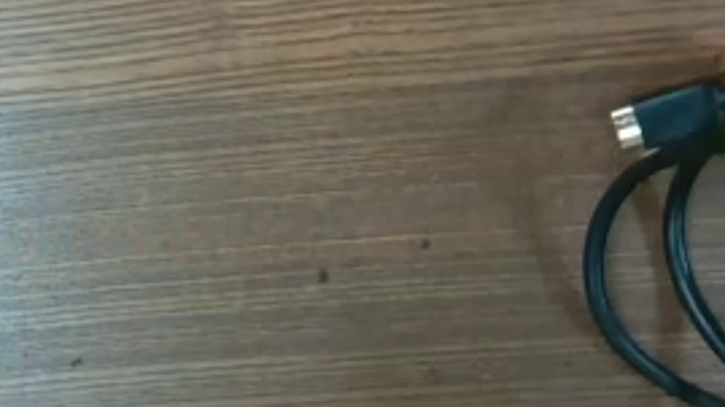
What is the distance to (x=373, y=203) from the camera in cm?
27.2

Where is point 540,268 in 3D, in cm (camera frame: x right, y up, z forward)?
(5.1, -2.0, 27.6)

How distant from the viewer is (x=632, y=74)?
279 mm

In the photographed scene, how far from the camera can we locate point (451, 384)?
0.273 metres

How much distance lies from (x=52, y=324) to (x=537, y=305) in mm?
148

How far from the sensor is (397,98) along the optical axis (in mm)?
273

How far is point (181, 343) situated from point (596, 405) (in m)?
0.126

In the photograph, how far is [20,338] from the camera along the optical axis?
26.1 cm

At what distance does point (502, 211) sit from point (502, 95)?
0.034 m

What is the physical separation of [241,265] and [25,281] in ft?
0.225

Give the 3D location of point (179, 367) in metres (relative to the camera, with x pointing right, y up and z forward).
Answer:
(-0.057, -0.051, 0.265)

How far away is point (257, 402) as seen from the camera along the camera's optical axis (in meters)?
0.267

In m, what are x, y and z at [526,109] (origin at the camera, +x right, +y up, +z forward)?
(0.047, 0.027, 0.277)

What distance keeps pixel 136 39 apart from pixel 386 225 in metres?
0.096

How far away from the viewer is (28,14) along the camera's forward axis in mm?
264

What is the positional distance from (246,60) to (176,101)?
0.97 inches

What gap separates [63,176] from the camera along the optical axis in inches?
10.38

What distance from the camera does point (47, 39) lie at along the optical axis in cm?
26.4
